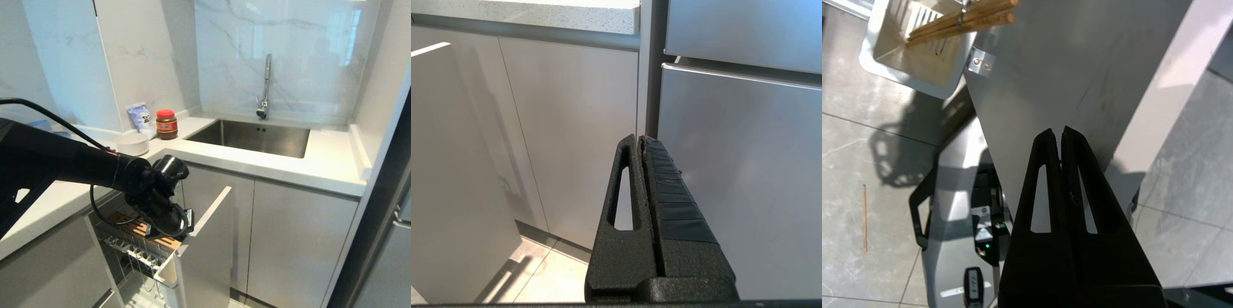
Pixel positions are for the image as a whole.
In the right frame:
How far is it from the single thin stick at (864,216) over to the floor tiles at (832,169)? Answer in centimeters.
Approx. 17 centimeters.
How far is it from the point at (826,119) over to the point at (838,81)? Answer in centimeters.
Approx. 11 centimeters.
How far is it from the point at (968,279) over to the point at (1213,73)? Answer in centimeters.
Approx. 102 centimeters.
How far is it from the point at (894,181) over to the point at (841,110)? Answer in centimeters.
Approx. 24 centimeters.
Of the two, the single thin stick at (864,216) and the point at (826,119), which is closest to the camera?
The point at (826,119).
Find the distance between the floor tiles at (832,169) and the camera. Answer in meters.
Approx. 0.83 meters.
